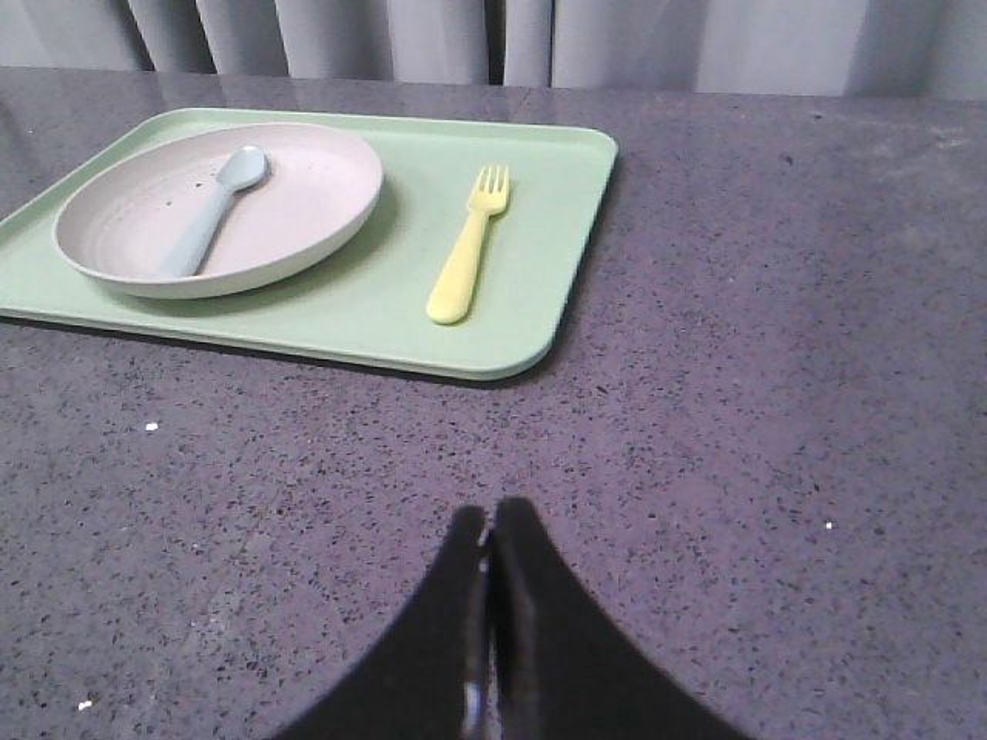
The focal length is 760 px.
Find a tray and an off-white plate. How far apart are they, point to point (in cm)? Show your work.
Tray: at (355, 307), depth ≈ 41.3 cm
Off-white plate: at (121, 222), depth ≈ 48.5 cm
Difference across the image ≈ 17.1 cm
Depth difference = 48.5 − 41.3 = 7.2 cm
Straight-line distance = √(difference across the image² + depth difference²) = √(17.1² + 7.2²) = 18.6 cm
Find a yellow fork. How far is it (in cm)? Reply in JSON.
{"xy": [451, 299], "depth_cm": 40.2}
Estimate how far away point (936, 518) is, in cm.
29.0
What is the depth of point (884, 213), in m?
0.455
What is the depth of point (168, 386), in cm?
37.7
